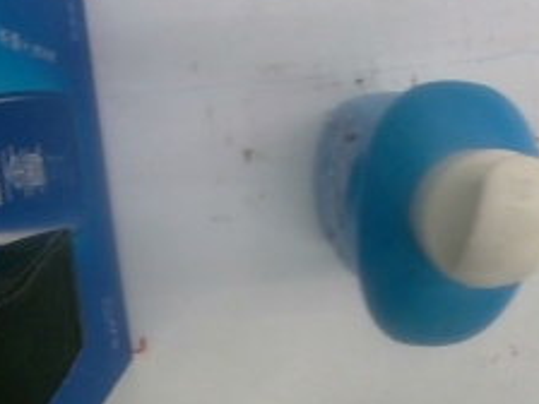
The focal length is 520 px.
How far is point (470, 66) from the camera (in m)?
0.297
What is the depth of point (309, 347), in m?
0.323
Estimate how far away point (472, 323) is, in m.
0.153
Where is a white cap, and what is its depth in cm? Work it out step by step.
Position in the image: (487, 212)
Edges: (487, 150), (487, 287)
Apparent size = 287 − 150 = 137 px
Physical size ≈ 3.2 cm
Depth = focal length × physical size ÷ apparent size = 520 × 3.2 ÷ 137 = 12.1 cm
